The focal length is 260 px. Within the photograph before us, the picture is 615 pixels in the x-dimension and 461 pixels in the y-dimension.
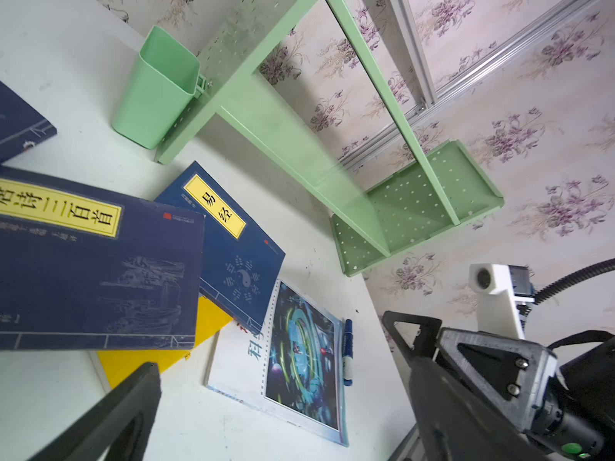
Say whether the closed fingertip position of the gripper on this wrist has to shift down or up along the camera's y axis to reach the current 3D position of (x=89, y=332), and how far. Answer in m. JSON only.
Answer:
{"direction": "down", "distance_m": 0.021}

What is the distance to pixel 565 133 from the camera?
0.679 metres

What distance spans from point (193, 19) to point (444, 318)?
0.881 meters

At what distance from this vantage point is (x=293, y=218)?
0.585 metres

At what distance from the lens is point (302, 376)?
0.383 metres

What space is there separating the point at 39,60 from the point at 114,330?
11.61 inches

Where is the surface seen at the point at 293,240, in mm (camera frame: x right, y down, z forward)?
(-32, 19, 539)

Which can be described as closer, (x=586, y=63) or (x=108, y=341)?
(x=108, y=341)

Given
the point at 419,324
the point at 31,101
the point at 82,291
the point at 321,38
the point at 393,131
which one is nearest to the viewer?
the point at 82,291

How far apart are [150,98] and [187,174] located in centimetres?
8.6

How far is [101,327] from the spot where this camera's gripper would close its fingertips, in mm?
177

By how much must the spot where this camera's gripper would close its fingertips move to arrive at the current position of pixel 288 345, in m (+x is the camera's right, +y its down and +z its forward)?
(-0.021, 0.111, 0.296)

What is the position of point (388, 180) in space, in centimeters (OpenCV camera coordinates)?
(21.4, -12.5, 71.1)

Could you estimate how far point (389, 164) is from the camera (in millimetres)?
899

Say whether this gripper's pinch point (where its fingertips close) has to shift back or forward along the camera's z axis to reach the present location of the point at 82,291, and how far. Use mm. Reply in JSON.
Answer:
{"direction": "forward", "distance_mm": 92}

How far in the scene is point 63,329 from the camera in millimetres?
171

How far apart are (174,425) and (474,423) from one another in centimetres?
25.1

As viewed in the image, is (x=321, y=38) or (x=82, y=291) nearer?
(x=82, y=291)

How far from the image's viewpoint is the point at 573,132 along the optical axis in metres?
0.671

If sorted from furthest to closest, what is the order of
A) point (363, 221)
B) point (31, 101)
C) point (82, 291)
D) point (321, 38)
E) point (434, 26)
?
point (434, 26), point (321, 38), point (363, 221), point (31, 101), point (82, 291)

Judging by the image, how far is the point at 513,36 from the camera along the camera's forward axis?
74.1cm

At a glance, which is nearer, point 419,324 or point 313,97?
point 419,324

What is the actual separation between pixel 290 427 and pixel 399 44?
2.496 feet

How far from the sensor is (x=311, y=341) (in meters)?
0.437

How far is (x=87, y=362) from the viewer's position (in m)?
0.191

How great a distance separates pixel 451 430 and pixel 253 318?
10.61 inches

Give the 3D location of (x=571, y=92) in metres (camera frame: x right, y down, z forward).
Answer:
(0.645, -0.318, 0.686)
